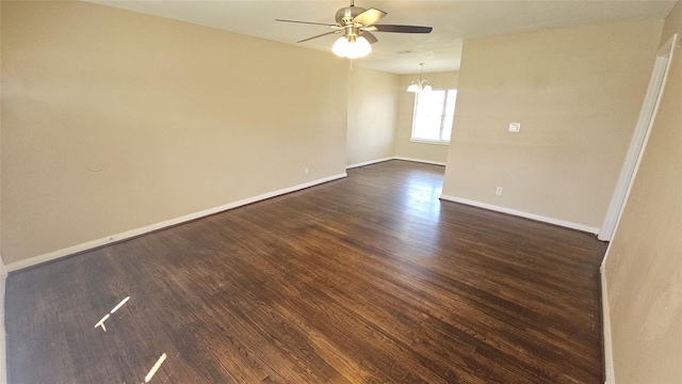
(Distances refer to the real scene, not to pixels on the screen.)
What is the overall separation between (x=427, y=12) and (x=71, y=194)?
394 centimetres

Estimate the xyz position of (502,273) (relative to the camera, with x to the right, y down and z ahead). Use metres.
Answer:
(1.53, 0.77, 2.60)

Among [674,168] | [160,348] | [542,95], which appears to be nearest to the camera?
[674,168]

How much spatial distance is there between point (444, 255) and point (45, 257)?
395 cm

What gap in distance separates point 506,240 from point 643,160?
1.42 m

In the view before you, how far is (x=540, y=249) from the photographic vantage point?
3.10m

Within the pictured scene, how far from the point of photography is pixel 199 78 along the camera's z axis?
340 cm

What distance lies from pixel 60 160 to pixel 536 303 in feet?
14.4

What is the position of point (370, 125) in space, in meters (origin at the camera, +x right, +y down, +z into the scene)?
(0.78, -1.77, 7.29)

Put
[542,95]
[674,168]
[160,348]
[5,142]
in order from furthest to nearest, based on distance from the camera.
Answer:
[542,95] → [5,142] → [160,348] → [674,168]

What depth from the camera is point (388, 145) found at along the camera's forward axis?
8.16m

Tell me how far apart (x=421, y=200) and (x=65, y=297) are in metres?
4.43

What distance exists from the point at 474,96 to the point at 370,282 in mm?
3297

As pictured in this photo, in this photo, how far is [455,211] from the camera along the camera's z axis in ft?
13.8

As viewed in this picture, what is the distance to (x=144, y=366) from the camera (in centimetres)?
161

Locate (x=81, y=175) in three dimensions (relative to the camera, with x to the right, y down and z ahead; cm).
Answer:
(-258, -16, 272)

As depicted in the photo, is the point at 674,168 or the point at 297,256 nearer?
the point at 674,168

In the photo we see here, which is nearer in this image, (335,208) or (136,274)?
(136,274)

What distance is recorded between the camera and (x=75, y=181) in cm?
270

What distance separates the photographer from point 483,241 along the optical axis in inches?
128

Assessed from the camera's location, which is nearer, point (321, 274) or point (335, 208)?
point (321, 274)

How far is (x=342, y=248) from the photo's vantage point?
3027mm

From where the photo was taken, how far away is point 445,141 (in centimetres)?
750
